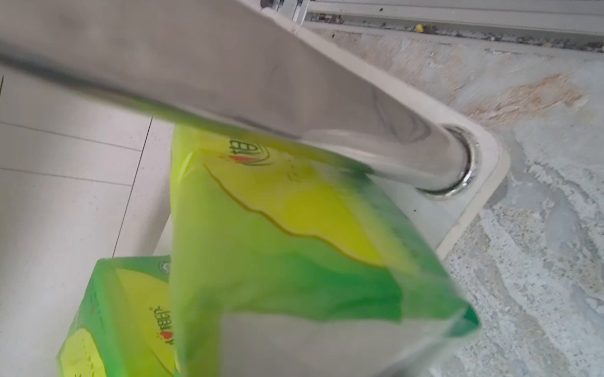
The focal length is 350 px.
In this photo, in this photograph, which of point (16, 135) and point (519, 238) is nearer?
point (519, 238)

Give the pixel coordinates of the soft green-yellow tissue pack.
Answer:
(295, 259)

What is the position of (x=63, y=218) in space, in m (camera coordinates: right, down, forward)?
(-0.231, 0.027, 0.334)

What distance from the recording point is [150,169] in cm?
36.8

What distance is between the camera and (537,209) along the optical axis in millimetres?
185

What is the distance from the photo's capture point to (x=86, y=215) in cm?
34.6

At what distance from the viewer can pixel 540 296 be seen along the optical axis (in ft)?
0.593

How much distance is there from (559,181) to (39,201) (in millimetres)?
394

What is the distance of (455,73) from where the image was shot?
222mm

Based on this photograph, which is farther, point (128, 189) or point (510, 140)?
point (128, 189)

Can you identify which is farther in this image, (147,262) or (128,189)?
(128,189)

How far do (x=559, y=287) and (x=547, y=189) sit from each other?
0.146ft

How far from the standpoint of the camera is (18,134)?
0.286 meters

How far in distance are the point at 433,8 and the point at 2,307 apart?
45.4 centimetres

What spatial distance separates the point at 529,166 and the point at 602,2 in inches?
3.61

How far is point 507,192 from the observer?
194 mm

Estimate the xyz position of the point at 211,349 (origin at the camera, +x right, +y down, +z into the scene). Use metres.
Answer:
(-0.016, 0.026, 0.063)

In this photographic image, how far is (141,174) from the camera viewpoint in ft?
1.196
